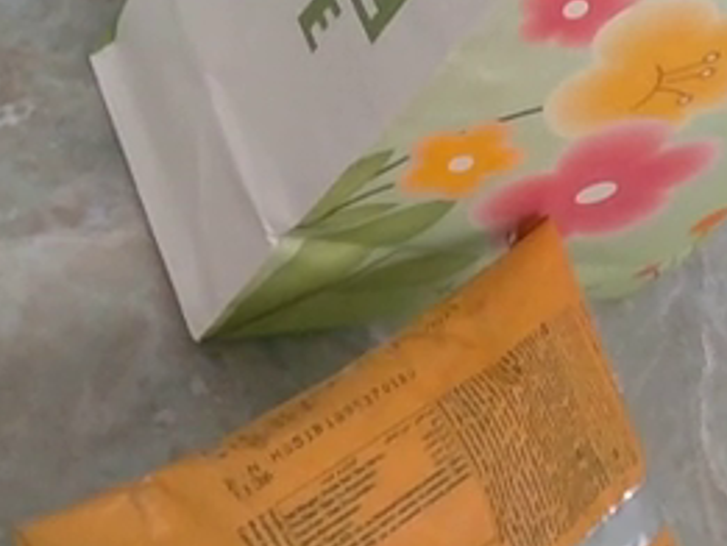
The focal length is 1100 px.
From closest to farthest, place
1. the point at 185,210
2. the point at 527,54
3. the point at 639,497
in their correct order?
the point at 527,54, the point at 639,497, the point at 185,210

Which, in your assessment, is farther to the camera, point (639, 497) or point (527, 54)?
point (639, 497)

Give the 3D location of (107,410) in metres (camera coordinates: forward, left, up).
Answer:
(0.301, 0.071, -0.038)

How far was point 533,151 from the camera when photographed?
27.5cm

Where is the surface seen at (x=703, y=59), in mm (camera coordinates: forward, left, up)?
(255, -79, 49)

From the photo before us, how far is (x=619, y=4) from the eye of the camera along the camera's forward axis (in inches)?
9.16

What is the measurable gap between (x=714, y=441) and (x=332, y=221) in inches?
9.07

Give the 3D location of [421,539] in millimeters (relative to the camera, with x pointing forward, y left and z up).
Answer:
(242, -13, -59)

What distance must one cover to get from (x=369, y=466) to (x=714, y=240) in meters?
0.326

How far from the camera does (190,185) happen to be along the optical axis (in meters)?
0.318

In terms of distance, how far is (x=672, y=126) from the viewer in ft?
0.923

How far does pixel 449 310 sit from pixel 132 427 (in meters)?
0.097

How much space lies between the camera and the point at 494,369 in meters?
0.265

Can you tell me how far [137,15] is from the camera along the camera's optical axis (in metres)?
0.335

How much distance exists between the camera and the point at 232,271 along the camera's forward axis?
305mm

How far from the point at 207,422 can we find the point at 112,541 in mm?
105

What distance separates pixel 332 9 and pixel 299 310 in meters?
0.099

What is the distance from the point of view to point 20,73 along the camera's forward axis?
0.346 metres

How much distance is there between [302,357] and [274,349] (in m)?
0.010

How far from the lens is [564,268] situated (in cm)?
29.4

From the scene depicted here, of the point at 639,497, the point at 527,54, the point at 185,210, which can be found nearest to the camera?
the point at 527,54
